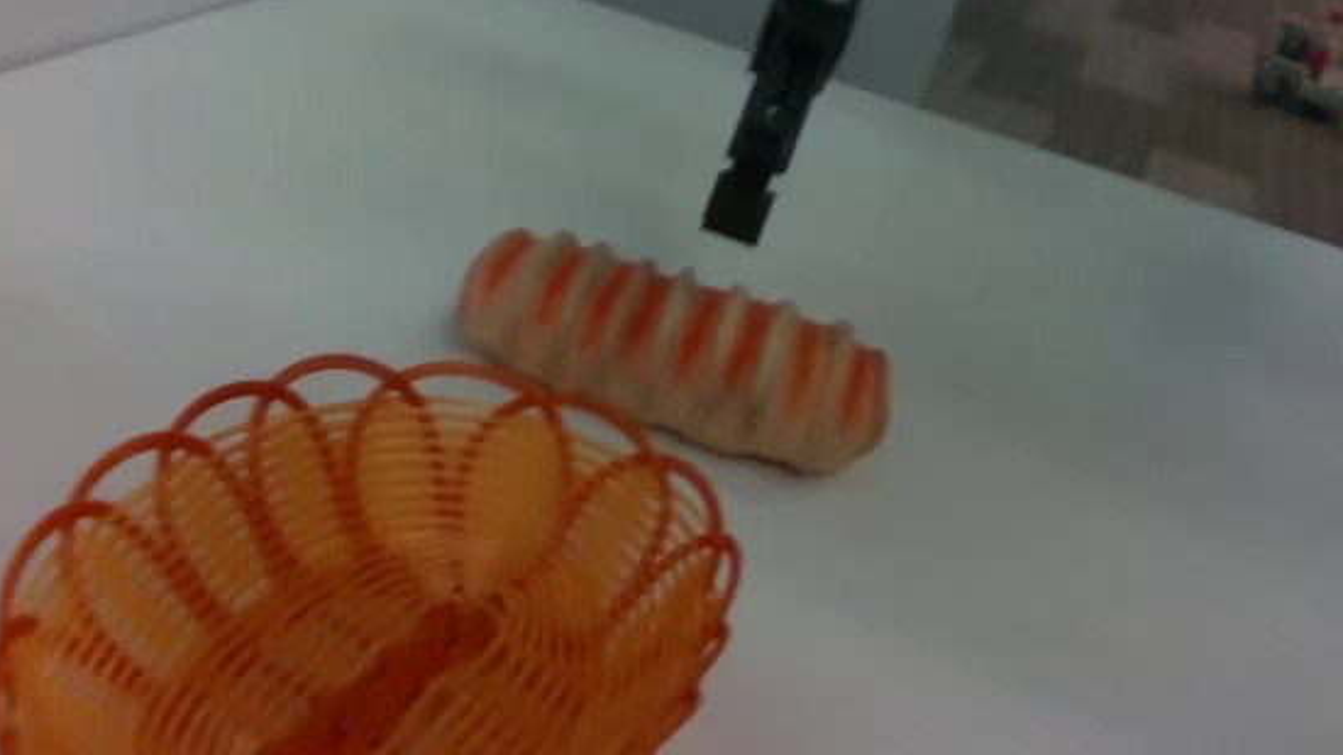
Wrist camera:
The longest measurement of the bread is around 13.4 cm.
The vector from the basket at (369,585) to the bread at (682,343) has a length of 13.8 cm.
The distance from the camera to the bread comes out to 44.5 cm.
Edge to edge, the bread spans 4.8 cm.
